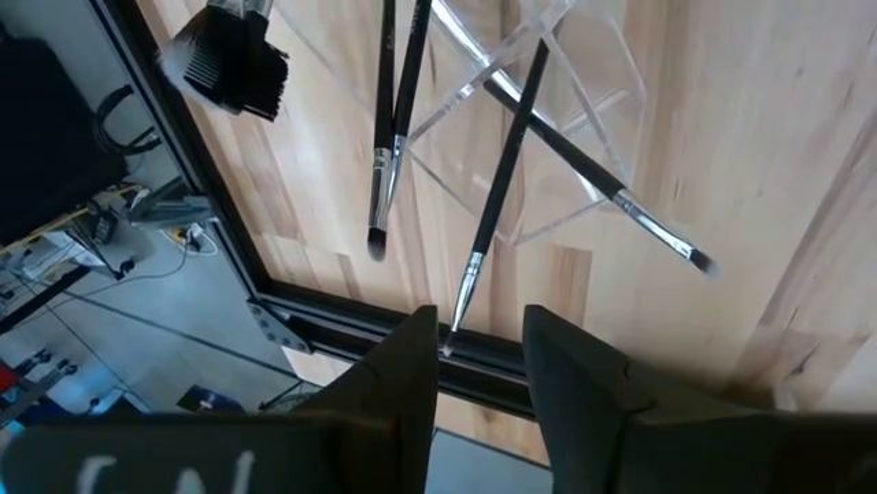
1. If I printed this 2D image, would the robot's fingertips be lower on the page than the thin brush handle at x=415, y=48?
Yes.
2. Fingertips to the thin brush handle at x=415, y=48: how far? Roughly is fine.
11 cm.
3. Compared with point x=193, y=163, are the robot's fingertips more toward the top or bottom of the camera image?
Bottom.
